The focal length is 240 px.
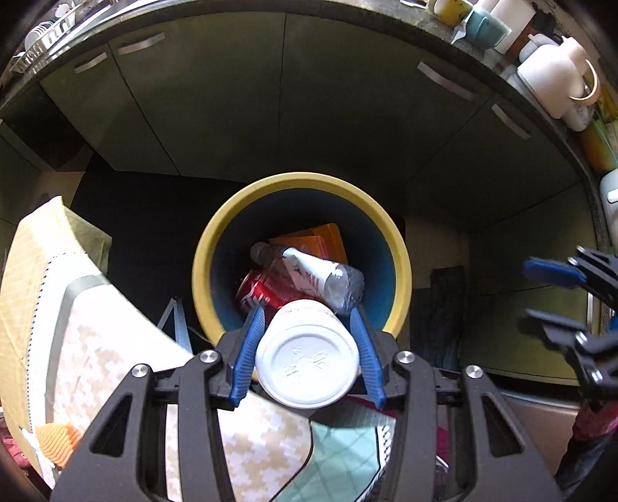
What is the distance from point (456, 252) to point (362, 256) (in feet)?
3.08

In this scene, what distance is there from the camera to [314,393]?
0.09m

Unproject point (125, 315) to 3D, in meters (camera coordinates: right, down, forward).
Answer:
(-0.183, 0.062, 0.184)

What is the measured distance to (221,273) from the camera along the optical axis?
0.26m

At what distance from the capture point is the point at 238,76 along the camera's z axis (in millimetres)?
374

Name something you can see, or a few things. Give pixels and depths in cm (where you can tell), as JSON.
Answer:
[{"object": "clear water bottle", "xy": [313, 276]}, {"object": "orange packet", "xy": [320, 243], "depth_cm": 30.7}, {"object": "patterned cloth", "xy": [97, 348]}, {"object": "white plastic cup", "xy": [307, 355], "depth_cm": 9.8}, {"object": "yellow-rimmed blue bin", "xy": [398, 247], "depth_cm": 25.2}, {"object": "red can", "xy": [263, 292], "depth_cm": 29.4}]

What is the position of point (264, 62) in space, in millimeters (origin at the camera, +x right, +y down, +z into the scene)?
(-80, -364, 339)

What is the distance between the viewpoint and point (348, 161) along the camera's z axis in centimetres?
64.4

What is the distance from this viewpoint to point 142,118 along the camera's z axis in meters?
0.49

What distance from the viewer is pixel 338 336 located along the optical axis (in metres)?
0.10

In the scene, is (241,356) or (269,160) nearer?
(241,356)

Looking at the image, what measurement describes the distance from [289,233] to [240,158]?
1.682 feet

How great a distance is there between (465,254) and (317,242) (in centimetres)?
106.4

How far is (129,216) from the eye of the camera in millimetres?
834

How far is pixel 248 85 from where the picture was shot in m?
0.40

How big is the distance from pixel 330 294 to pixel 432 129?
1.494 ft

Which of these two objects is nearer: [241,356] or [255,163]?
[241,356]

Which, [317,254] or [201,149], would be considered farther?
[201,149]
